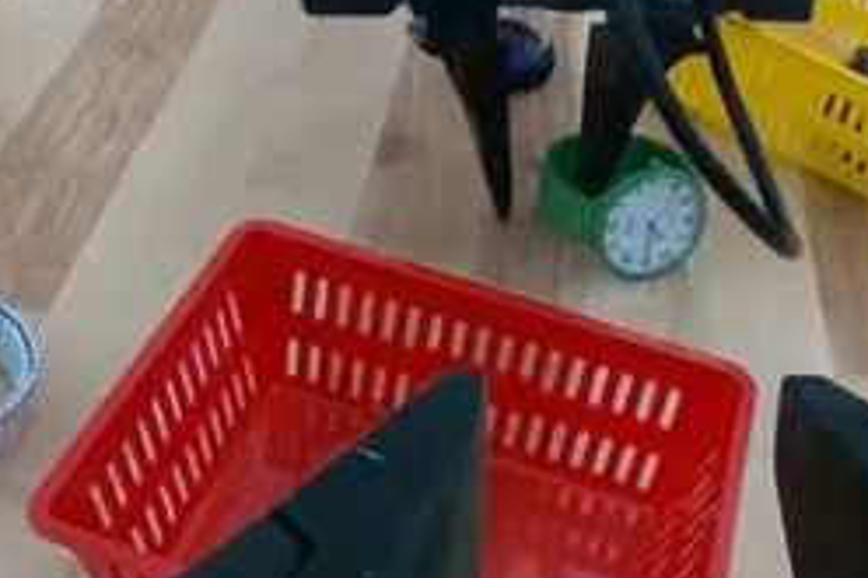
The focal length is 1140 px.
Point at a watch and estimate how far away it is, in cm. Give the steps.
Location: (628, 218)
Endpoints: (540, 206), (705, 206)
Span in pixels = 705 - 540 = 165 px
True span ~ 6.0 cm
Distance from the camera = focal length * true span / span in pixels = 1140 * 6.0 / 165 = 41.5 cm
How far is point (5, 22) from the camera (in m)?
0.476
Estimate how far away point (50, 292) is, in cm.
36.9
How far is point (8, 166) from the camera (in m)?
0.410
